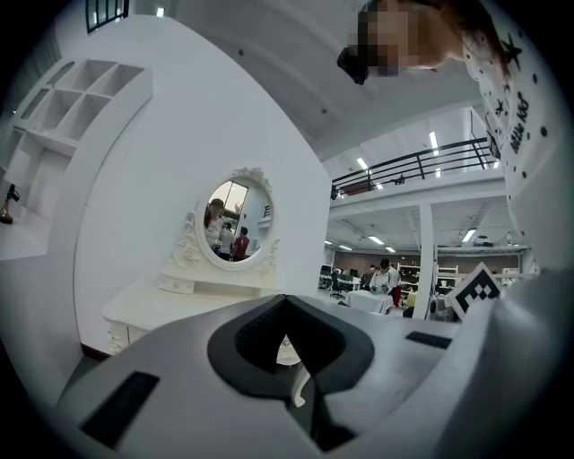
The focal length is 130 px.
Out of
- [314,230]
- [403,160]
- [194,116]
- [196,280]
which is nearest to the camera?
[196,280]

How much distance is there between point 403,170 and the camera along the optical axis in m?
2.456

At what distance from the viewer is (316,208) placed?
131.8 cm

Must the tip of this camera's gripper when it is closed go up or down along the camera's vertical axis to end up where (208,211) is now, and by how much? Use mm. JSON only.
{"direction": "up", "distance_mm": 165}

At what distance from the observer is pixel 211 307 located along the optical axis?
1.707ft

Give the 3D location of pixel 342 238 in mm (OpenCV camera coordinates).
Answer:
(2179, 329, 5033)

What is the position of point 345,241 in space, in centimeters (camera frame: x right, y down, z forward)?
(242.2, 49.0, 522.5)

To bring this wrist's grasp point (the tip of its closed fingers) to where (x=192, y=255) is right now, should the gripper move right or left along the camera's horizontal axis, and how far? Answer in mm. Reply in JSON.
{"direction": "left", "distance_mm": 527}

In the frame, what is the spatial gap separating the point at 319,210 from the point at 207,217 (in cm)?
102.1

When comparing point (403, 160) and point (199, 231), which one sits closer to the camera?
point (199, 231)

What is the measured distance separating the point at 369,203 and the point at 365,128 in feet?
7.717

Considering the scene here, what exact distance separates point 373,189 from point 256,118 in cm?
321.5

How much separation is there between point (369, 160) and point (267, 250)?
492.1 cm

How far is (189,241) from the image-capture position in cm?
66.3

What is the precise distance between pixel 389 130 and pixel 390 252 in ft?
15.773

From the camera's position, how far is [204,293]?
627mm

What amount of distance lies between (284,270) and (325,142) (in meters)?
4.689

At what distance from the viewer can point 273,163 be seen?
102.1 centimetres

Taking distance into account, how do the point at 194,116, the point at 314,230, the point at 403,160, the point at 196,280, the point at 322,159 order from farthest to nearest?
the point at 322,159 > the point at 403,160 > the point at 314,230 > the point at 194,116 > the point at 196,280

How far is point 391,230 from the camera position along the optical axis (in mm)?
4007

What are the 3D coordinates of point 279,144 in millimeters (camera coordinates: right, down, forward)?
(-56, -738, 1069)

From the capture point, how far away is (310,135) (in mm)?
4232

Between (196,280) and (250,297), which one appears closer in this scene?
(196,280)

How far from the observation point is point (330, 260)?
207.61 inches

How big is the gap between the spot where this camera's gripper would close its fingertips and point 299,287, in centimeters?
111.6

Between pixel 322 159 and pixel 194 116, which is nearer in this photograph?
pixel 194 116

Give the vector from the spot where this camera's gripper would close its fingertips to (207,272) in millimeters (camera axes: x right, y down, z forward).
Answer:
(-461, 199, 598)
